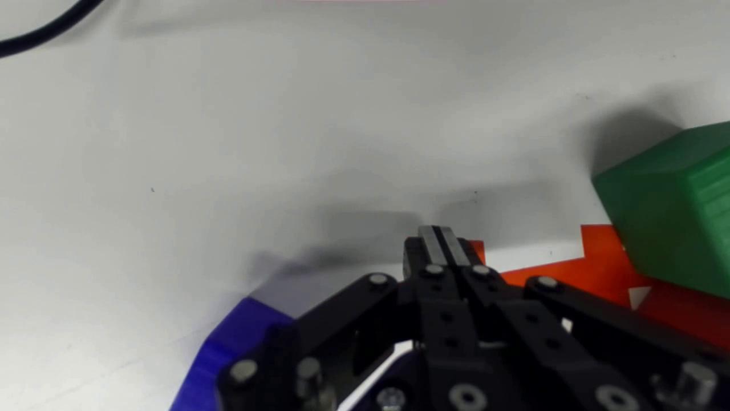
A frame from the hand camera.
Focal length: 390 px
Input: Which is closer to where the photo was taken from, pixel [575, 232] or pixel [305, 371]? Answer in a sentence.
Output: Pixel [305, 371] is the nearer one.
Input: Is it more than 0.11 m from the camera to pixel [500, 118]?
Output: yes
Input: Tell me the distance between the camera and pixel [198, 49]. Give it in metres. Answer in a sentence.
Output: The camera is 0.172 m from pixel [198, 49].
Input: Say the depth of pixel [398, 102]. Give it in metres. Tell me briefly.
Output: Close to 0.174 m.
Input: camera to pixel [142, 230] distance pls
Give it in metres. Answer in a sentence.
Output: It's 0.174 m away.
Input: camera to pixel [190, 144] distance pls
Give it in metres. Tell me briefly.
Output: 0.173 m from the camera.
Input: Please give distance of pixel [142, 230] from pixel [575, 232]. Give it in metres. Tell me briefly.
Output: Around 0.195 m.
